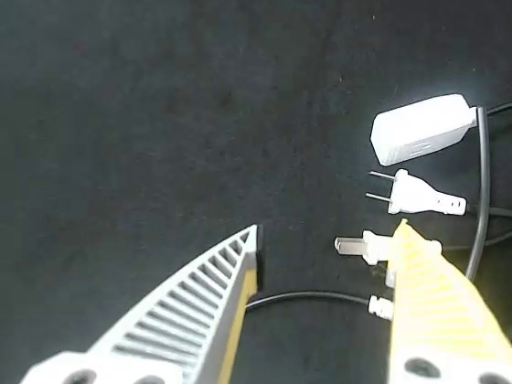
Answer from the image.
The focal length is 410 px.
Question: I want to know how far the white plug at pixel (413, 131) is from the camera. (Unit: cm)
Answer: Maybe 21.6 cm.

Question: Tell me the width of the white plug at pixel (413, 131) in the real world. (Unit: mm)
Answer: That'd be about 30 mm.

